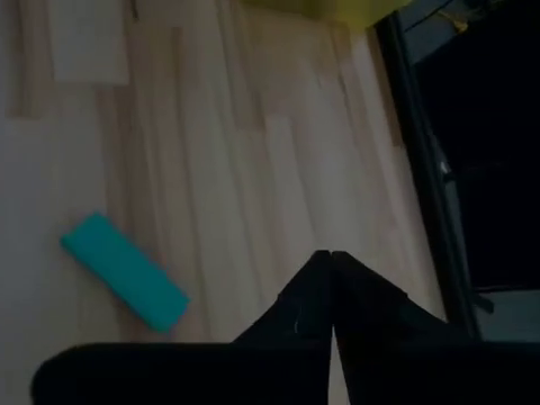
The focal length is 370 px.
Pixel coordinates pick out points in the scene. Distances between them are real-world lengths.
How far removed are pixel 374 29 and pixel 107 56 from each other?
26.9cm

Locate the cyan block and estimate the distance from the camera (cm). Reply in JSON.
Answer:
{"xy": [124, 272], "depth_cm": 20.7}

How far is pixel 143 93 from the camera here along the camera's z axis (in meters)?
0.25

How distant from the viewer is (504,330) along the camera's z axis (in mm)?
1628

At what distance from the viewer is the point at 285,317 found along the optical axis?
64 mm

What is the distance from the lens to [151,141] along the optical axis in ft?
0.80

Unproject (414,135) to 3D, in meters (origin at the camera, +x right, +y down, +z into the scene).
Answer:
(0.145, -0.067, 0.354)

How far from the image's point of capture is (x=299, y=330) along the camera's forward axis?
2.37 inches

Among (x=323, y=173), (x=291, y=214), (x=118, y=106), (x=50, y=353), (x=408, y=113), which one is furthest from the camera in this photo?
(x=408, y=113)

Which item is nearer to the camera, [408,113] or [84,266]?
[84,266]

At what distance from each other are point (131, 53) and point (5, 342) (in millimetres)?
186

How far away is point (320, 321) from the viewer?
6.4cm

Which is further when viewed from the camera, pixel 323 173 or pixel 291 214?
pixel 323 173

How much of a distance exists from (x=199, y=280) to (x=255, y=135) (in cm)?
11.7

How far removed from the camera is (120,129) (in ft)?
0.78

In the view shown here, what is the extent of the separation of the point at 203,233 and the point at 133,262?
50 mm

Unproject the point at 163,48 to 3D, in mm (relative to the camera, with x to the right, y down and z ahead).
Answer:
(-75, -109, 265)

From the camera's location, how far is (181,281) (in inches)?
9.15
